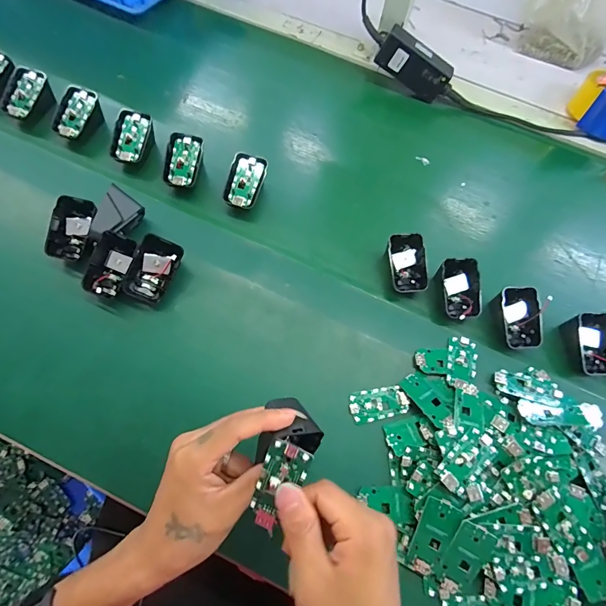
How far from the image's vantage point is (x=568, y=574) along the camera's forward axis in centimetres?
32.7

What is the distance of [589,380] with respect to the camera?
1.399 ft

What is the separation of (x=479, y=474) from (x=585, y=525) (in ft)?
0.348

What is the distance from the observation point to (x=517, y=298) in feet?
1.394

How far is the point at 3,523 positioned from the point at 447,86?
1014mm

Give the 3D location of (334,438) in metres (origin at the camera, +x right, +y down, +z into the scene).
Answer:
(0.032, 0.136, 0.370)

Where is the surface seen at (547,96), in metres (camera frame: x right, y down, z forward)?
(0.427, -0.360, 0.641)

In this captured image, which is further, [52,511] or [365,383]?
[52,511]

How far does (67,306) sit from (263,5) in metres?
0.641

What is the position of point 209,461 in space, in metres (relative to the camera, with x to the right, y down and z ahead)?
(-0.064, 0.108, 0.252)

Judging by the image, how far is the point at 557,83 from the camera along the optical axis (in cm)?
65.5

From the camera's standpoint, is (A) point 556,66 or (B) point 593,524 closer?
(B) point 593,524

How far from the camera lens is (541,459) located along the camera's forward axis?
35.2cm

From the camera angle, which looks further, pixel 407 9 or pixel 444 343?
pixel 407 9

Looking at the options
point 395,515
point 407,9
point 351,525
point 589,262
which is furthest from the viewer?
point 407,9

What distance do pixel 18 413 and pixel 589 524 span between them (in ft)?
1.806

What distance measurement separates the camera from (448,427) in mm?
358

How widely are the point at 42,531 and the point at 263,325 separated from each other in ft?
1.886

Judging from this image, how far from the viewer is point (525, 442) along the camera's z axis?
14.15 inches

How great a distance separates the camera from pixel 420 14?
2.353ft

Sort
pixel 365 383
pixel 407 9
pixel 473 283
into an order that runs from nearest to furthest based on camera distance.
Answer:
pixel 365 383 → pixel 473 283 → pixel 407 9

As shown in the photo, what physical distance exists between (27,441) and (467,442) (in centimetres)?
41.8

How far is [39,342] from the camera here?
37.8cm
